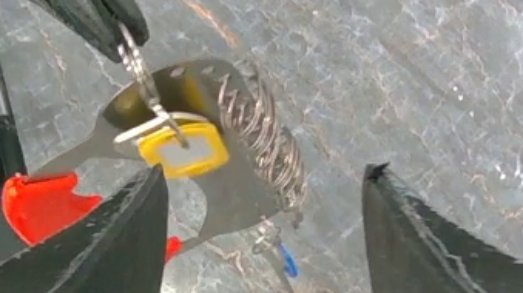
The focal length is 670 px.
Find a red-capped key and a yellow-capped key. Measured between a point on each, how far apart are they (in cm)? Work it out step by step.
Red-capped key: pixel (45, 207), depth ≈ 19.6 cm
Yellow-capped key: pixel (190, 161), depth ≈ 18.4 cm
Difference in the image plane ≈ 4.7 cm
Depth difference = 19.6 − 18.4 = 1.2 cm
Total distance = √(difference in the image plane² + depth difference²) = √(4.7² + 1.2²) = 4.9 cm
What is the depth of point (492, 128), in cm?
44.0
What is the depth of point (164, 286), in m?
0.409
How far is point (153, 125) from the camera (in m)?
0.176
